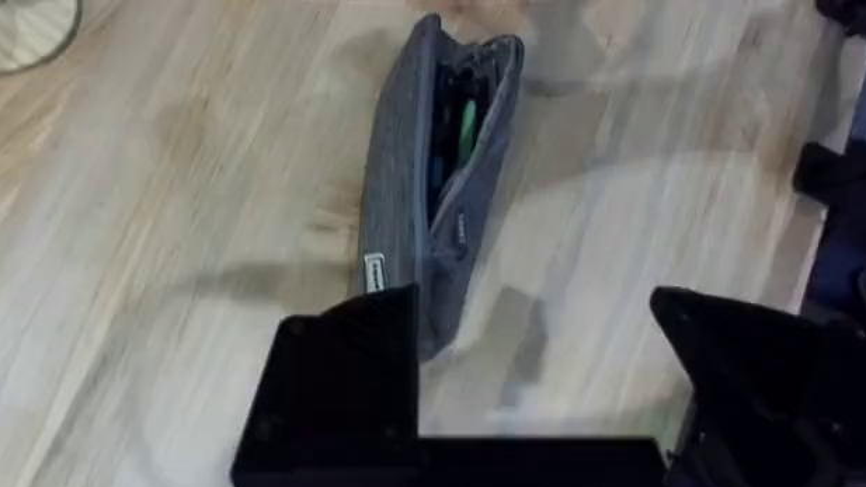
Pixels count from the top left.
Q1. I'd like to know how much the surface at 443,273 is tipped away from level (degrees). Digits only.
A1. 57

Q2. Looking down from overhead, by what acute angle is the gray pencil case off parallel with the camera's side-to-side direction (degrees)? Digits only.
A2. 80

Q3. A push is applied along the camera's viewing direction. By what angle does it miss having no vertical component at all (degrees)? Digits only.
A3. 77

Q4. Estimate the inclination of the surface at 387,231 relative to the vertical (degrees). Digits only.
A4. 27

